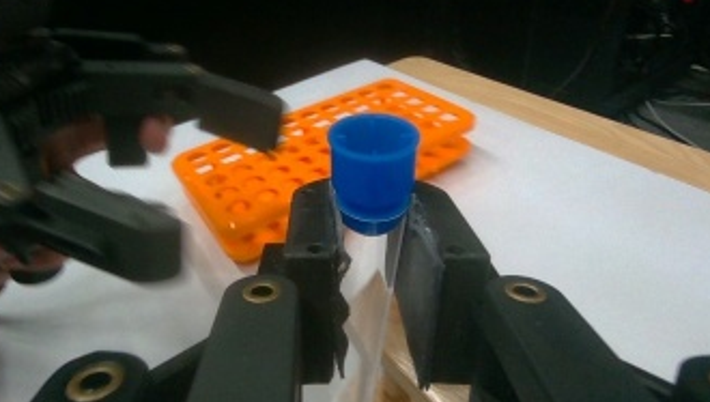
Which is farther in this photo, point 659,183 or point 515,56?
point 515,56

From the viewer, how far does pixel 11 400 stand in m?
0.266

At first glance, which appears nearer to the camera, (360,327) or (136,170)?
(360,327)

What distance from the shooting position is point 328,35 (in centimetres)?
133.3

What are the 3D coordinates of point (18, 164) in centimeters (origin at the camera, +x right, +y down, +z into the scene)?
(-9.8, -1.1, 12.8)

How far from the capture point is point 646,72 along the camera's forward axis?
1730mm

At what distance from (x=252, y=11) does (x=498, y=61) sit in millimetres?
881

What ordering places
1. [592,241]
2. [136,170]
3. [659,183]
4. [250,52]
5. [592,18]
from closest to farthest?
[592,241] < [659,183] < [136,170] < [250,52] < [592,18]

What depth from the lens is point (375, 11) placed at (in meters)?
1.421

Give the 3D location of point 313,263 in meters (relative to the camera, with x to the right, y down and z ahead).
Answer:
(-0.007, 0.010, 0.072)

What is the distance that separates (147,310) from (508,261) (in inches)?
10.06

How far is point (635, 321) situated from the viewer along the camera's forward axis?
0.955 feet

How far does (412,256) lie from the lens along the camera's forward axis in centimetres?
8.4

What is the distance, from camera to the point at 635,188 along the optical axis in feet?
1.291

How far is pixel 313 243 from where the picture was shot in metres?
0.075

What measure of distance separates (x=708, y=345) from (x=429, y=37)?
1.567 metres

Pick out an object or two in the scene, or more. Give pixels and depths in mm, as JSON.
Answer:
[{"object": "upright blue-capped tube", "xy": [366, 250], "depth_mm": 81}]

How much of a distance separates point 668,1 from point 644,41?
0.954 ft
